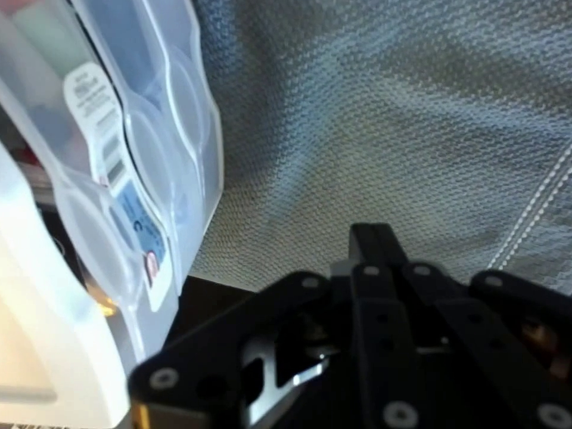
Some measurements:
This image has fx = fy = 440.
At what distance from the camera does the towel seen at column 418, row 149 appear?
27.0 cm
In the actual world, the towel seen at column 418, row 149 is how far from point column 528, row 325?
17.5 cm
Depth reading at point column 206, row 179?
25.6 cm
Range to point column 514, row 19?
22.0 cm
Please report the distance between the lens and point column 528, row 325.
11.0 cm
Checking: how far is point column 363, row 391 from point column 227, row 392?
2.9 cm
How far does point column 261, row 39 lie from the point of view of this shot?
24.1 cm
